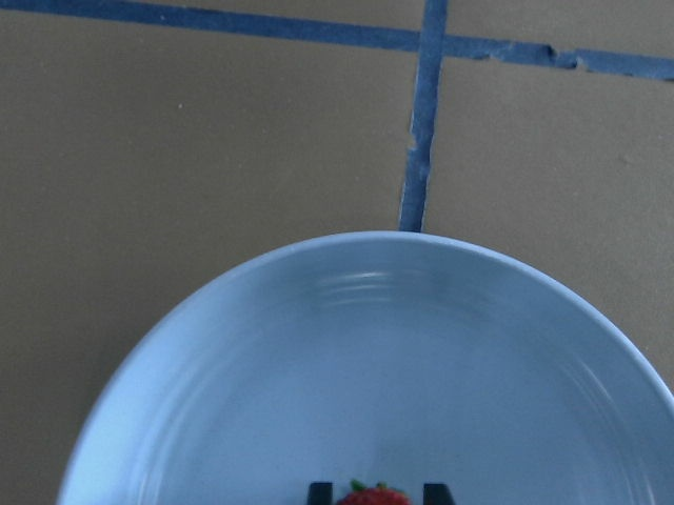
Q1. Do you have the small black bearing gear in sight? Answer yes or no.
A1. no

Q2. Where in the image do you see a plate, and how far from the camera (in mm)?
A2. column 264, row 368, 175mm

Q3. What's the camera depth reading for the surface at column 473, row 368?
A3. The surface at column 473, row 368 sits about 174mm away.

